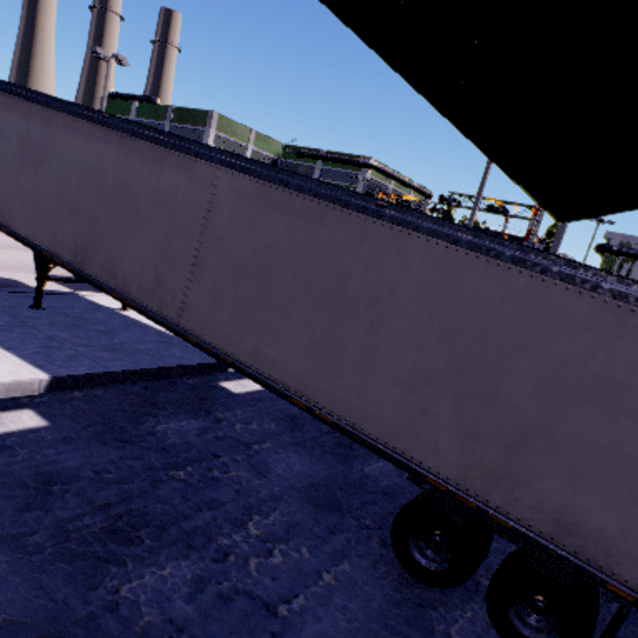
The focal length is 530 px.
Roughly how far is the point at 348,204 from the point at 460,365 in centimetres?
240

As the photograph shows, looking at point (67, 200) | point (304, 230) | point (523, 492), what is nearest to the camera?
point (523, 492)

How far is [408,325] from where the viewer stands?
6.34 metres

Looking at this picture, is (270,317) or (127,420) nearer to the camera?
(270,317)

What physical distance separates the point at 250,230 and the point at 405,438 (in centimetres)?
356

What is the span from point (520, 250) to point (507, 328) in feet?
2.68

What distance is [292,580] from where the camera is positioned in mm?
5580

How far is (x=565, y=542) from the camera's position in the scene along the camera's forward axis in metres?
5.40

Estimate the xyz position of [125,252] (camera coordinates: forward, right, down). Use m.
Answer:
(9.01, -3.28, -1.10)

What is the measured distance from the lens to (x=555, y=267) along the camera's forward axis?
553 cm

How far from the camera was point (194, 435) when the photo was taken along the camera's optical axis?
26.8 feet

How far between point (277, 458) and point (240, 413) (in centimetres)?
157

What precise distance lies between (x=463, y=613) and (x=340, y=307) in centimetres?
394

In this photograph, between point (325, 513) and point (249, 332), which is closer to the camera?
point (325, 513)

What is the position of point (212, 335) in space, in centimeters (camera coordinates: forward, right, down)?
(798, -162, 27)

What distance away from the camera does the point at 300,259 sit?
23.5 feet

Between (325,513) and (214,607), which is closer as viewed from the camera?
(214,607)

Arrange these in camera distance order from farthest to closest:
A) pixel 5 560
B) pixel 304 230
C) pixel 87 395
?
pixel 87 395
pixel 304 230
pixel 5 560

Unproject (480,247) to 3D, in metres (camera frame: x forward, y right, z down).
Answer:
(5.92, 1.71, -0.74)

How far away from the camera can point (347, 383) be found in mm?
6763

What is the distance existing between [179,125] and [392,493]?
78282 mm

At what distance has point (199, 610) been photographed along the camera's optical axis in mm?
4743

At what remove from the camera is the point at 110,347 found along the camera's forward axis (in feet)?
31.4
